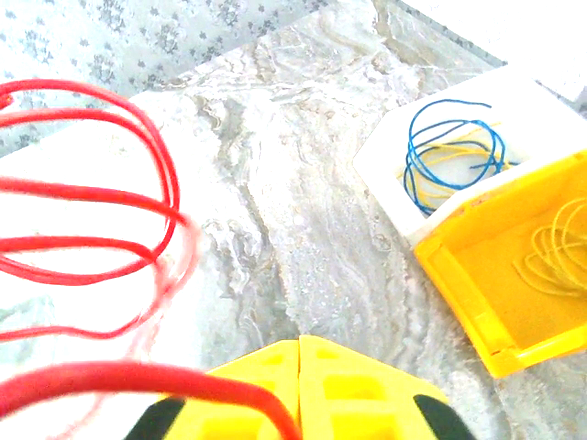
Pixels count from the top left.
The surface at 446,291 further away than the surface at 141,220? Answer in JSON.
{"estimate": false}
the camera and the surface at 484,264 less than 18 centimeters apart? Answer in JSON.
{"estimate": false}
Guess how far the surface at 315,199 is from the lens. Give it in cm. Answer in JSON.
{"estimate_cm": 41.1}
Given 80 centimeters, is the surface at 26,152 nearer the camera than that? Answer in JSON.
{"estimate": true}
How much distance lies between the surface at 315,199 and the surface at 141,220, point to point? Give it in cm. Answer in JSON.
{"estimate_cm": 21.4}
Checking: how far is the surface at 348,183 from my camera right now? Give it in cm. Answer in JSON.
{"estimate_cm": 41.5}
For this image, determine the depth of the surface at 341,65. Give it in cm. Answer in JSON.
{"estimate_cm": 53.0}
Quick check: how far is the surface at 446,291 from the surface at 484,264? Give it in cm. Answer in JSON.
{"estimate_cm": 6.6}
